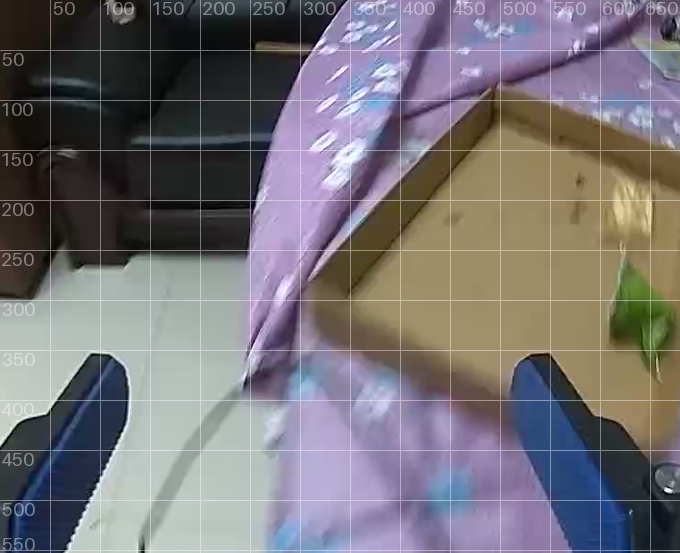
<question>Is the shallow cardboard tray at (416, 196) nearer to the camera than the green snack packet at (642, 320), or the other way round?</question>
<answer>The green snack packet</answer>
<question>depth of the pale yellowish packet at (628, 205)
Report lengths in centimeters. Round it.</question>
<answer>About 40 centimetres</answer>
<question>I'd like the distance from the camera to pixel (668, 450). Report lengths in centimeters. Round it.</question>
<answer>About 27 centimetres</answer>
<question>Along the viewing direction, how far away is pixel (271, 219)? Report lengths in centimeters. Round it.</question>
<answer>About 43 centimetres</answer>
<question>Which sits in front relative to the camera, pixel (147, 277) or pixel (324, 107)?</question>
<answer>Pixel (324, 107)</answer>
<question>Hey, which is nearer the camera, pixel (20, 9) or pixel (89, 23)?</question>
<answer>Pixel (20, 9)</answer>
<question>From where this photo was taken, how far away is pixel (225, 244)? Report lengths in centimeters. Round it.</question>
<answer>About 143 centimetres</answer>
